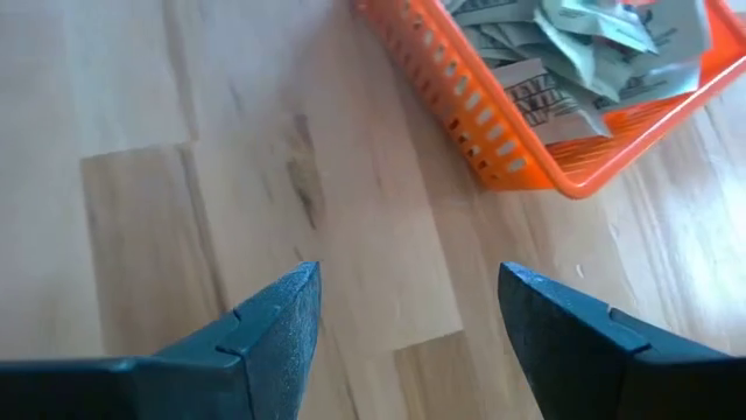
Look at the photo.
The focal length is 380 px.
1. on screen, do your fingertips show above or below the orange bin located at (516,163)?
Below.
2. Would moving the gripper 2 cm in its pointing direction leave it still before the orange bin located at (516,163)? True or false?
True.
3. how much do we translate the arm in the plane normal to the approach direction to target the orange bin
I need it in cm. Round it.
4 cm to the right, then 2 cm up.
